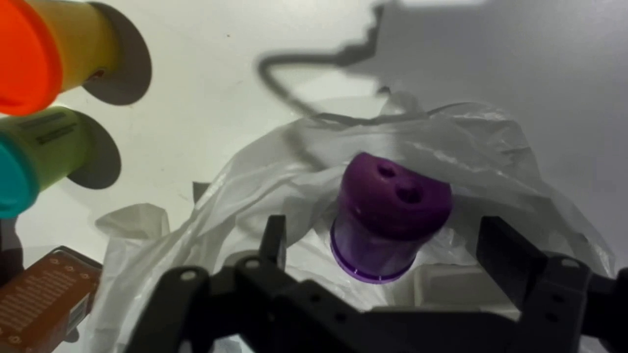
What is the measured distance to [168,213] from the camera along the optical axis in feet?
0.777

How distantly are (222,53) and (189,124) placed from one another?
1.82 inches

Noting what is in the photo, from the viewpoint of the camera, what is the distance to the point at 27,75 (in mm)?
149

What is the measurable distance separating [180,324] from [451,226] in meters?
0.146

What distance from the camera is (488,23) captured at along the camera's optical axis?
15.8 centimetres

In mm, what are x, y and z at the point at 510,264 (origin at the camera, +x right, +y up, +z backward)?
(73, -32, -134)

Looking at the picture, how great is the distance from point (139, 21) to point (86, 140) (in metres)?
0.081

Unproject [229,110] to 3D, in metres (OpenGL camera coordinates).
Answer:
(-0.047, 0.038, -0.198)

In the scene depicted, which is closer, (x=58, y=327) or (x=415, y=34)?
(x=415, y=34)

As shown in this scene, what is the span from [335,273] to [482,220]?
100 mm

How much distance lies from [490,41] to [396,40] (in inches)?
1.64

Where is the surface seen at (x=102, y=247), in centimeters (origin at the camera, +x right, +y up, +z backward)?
(-15.5, -5.0, -26.2)

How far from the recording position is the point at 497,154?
0.173 m

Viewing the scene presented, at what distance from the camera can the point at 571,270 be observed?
0.365ft

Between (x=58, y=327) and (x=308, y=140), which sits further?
(x=58, y=327)

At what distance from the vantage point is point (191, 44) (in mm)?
185

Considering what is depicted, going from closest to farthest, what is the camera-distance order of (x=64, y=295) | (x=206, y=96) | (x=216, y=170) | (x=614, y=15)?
(x=614, y=15)
(x=206, y=96)
(x=216, y=170)
(x=64, y=295)

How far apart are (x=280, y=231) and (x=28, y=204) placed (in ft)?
0.449

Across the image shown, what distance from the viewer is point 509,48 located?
0.530 ft

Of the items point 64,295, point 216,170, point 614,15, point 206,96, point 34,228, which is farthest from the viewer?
point 34,228

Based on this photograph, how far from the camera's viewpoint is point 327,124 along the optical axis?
188 mm

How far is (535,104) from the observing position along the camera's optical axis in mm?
170
